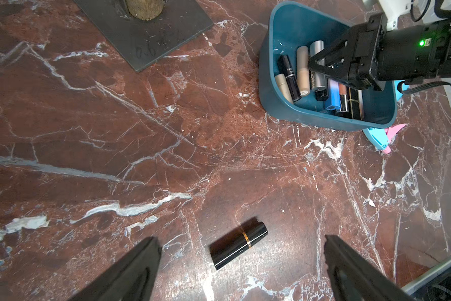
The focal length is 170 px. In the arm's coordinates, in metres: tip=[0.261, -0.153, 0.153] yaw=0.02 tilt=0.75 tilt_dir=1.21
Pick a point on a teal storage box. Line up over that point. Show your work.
Teal storage box: at (299, 26)
Where the gripper would land: (205, 212)
Offset right in the picture: about 0.139 m
Offset up in the picture: about 0.276 m
Picture right, in the arm's axes = (cos(yaw), sin(yaw)) = (cos(0.02), sin(0.02)) = (1.000, 0.020)
Picture up, in the arm's axes = (-sin(yaw), cos(yaw)) = (-0.020, 1.000)
Move = offset right * picture right + offset up * picture up = 0.139 * (1.000, 0.020) + 0.276 * (-0.020, 1.000) = (0.133, 0.279) m
Goal = tip + move = (0.261, -0.153) + (0.133, 0.279) = (0.394, 0.126) m
Distance to move = sqrt(0.133^2 + 0.279^2) = 0.309 m
Lined up before the move (within 0.02 m)? 0.309 >= 0.02, so no
